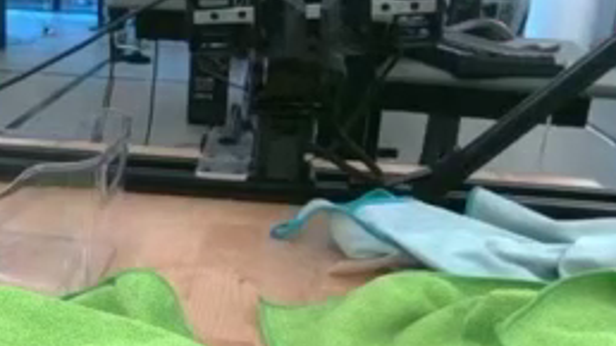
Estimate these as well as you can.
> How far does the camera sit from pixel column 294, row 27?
about 52.3 centimeters
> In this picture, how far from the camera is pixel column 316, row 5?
about 53.7 centimeters
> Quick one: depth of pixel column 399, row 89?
about 121.4 centimeters
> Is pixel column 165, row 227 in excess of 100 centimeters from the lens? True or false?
false
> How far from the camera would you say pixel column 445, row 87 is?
about 119.9 centimeters
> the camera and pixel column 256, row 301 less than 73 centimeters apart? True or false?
true
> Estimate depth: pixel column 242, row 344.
about 47.7 centimeters
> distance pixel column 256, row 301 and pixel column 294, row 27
about 18.7 centimeters
